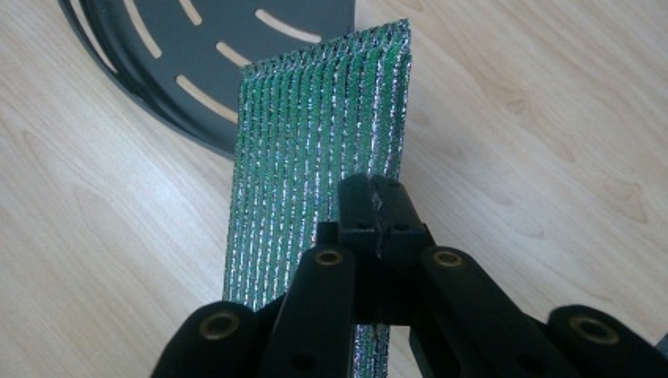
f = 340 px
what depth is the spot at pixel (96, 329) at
approx. 24.3 centimeters
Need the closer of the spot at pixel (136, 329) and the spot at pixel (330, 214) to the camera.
the spot at pixel (330, 214)
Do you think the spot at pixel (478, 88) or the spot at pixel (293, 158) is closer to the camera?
the spot at pixel (293, 158)
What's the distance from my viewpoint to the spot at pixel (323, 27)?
approx. 26.4 centimeters
